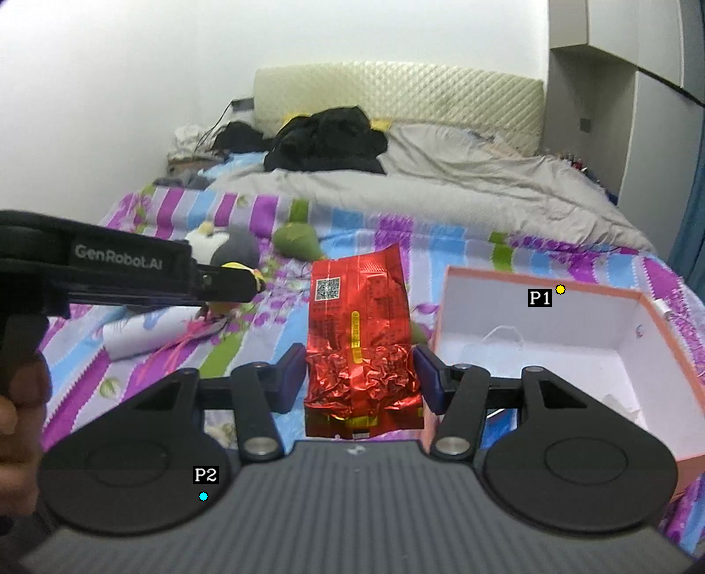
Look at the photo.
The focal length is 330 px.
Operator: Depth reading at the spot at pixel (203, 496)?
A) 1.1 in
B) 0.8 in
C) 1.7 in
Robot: C
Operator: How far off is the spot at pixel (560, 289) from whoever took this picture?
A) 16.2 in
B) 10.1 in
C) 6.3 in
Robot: A
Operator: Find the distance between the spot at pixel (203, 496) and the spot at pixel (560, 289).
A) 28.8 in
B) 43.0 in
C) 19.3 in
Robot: C
